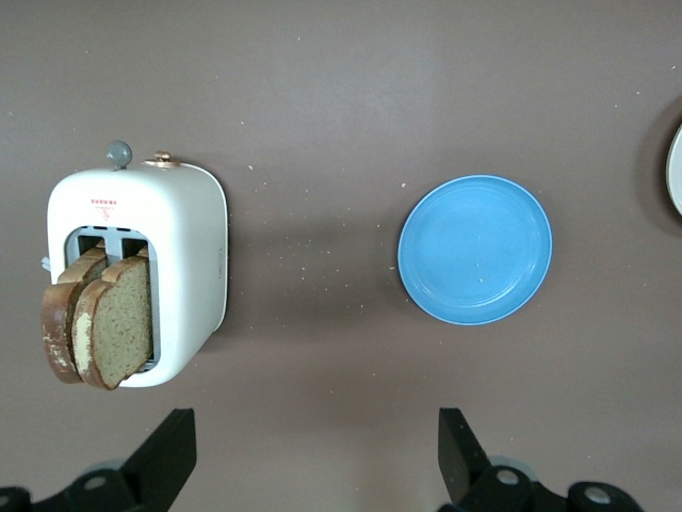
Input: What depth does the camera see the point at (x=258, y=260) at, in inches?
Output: 22 inches
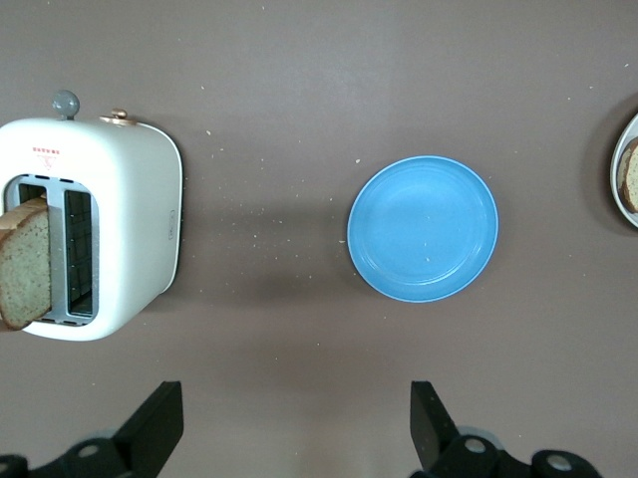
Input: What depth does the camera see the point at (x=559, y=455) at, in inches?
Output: 4 inches
